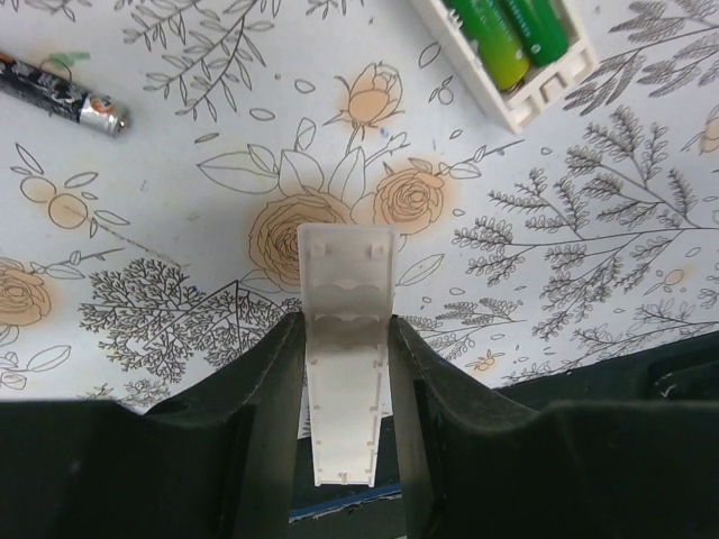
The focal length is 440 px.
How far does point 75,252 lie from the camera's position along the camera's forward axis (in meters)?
0.150

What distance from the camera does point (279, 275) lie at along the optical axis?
0.168m

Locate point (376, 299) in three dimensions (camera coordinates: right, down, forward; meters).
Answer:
(0.008, 0.008, 0.140)

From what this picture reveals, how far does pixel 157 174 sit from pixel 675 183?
0.195 meters

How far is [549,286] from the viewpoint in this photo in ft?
0.635

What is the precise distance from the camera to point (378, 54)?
132 mm

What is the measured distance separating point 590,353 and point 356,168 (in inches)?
6.25

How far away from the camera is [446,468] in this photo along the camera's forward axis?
2.51 inches

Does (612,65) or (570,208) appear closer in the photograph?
(612,65)

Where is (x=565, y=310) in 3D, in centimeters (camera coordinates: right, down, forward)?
(9.9, 1.7, 20.2)

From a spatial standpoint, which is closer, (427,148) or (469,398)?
(469,398)

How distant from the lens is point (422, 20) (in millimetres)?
128

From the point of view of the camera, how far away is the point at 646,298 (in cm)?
20.7

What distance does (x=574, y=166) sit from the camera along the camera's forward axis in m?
0.163

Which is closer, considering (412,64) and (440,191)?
(412,64)

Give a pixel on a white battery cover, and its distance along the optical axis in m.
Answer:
[346, 282], 0.135 m

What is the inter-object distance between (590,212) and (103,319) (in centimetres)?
19.4

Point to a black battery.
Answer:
(62, 94)

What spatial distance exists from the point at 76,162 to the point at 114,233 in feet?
0.083
